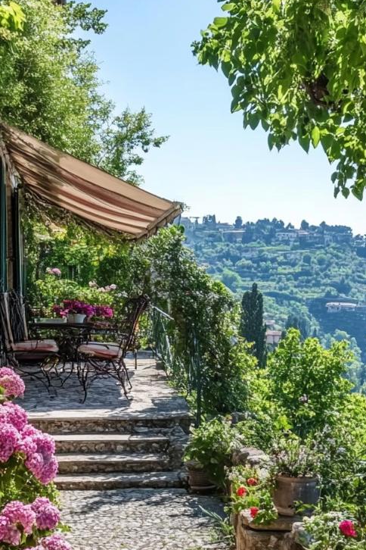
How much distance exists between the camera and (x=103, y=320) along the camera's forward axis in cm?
1359

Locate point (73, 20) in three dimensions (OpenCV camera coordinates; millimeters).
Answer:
(-1725, -3994, 12951)

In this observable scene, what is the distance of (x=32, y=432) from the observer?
3.98m

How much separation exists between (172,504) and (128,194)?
3348 millimetres

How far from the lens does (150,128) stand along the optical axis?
22.2 m

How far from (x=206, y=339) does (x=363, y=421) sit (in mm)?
2470

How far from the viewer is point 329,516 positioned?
4.11 meters

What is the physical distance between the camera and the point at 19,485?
389 cm

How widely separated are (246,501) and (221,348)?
14.4 feet

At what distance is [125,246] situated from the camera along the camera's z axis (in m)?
12.7

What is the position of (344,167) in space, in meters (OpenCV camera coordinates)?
(0.83, -0.54, 4.09)

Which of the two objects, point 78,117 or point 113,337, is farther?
point 113,337

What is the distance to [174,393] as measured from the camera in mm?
10124

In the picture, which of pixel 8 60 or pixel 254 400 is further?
pixel 254 400

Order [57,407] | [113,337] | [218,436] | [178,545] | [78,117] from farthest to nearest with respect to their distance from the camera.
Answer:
[113,337]
[78,117]
[57,407]
[218,436]
[178,545]

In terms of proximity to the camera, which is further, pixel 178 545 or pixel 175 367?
pixel 175 367

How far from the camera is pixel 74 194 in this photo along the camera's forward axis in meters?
9.58

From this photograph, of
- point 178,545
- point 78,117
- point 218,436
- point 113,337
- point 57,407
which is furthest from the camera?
point 113,337

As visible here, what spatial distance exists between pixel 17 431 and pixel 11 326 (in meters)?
6.17

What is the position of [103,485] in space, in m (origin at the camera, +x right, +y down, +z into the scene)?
(-0.76, 2.02, 7.41)

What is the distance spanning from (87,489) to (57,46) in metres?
5.03

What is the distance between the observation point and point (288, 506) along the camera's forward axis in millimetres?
5292

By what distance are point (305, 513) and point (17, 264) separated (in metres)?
7.72
